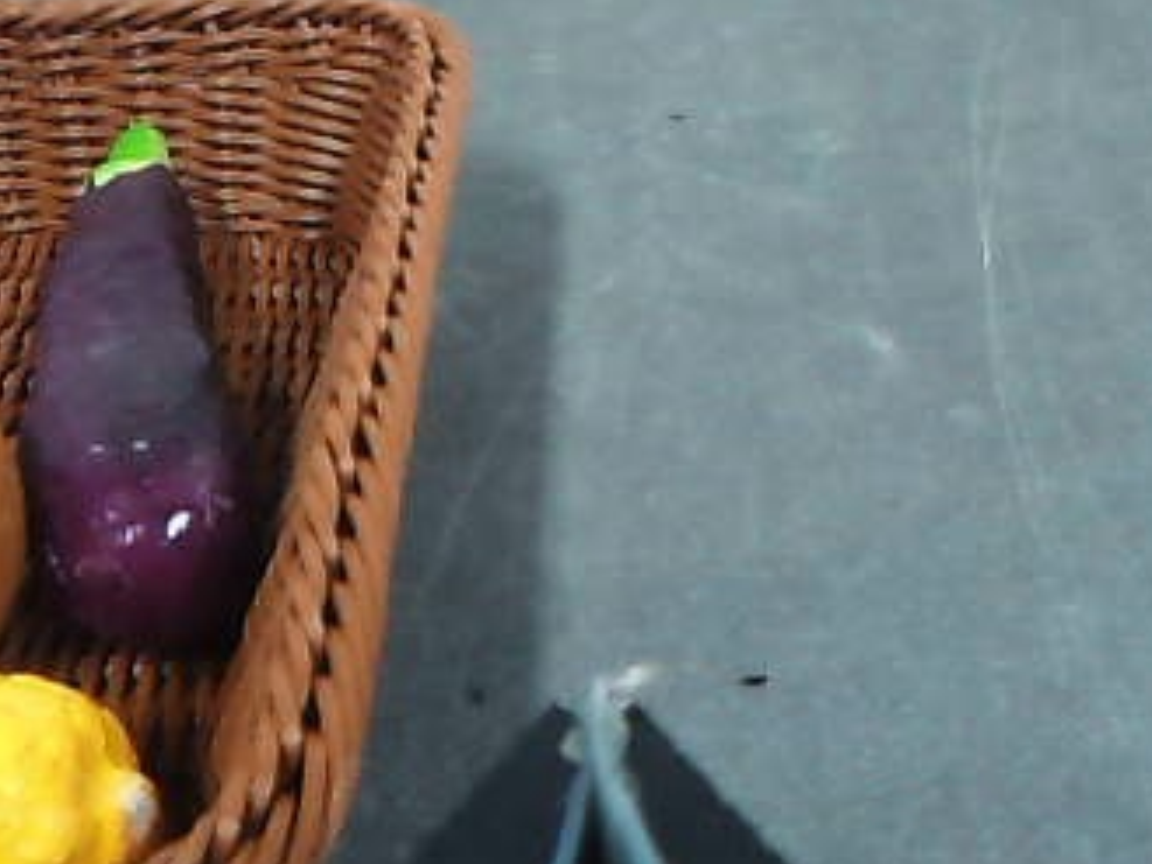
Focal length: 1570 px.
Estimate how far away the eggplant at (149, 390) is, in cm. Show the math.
Real size ~ 3.4 cm
Opposite edges: (27, 409), (217, 380)
Apparent size = sqrt((217 - 27)**2 + (409 - 380)**2) = 192 px
Depth = focal length * real size / apparent size = 1570 * 3.4 / 192 = 27.8 cm
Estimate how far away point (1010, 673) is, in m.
0.30
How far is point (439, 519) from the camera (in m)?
0.33
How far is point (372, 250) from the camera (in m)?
0.30
